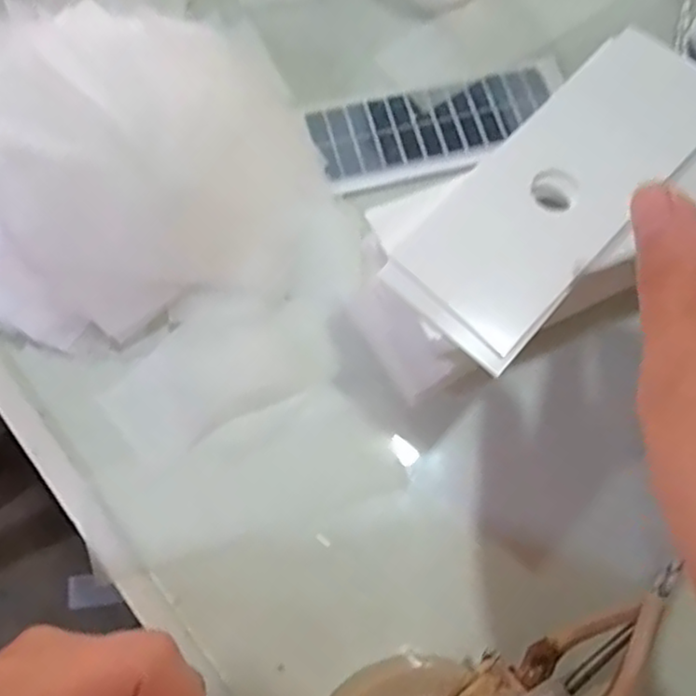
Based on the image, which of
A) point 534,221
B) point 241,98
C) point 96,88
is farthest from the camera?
point 241,98

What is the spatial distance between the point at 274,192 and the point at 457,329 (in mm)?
135

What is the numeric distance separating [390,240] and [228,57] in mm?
153

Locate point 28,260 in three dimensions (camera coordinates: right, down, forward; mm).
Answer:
(-134, -36, 298)

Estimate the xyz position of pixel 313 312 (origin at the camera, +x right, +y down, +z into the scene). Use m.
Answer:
(-0.016, -0.017, 0.328)

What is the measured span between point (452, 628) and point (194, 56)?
0.270m

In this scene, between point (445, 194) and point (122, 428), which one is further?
point (122, 428)

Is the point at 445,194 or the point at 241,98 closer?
the point at 445,194

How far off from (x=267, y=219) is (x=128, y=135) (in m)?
0.069

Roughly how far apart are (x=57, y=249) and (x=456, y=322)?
0.170m

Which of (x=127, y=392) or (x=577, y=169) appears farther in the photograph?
(x=127, y=392)

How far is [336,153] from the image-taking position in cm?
35.0

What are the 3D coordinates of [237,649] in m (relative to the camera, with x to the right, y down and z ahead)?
(-0.045, 0.122, 0.288)

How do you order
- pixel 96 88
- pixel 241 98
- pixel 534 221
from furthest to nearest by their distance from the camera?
pixel 241 98 → pixel 96 88 → pixel 534 221

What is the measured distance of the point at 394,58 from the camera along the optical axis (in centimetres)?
37.2

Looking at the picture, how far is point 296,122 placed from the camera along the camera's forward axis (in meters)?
0.350

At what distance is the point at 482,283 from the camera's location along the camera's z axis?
0.783 feet

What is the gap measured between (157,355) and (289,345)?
0.058 meters

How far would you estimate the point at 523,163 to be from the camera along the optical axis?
0.835 feet

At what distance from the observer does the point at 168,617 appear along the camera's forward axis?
11.51 inches

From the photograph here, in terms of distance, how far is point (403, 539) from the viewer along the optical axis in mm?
302

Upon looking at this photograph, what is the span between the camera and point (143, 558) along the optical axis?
11.67 inches

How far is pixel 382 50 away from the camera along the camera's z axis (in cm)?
37.4
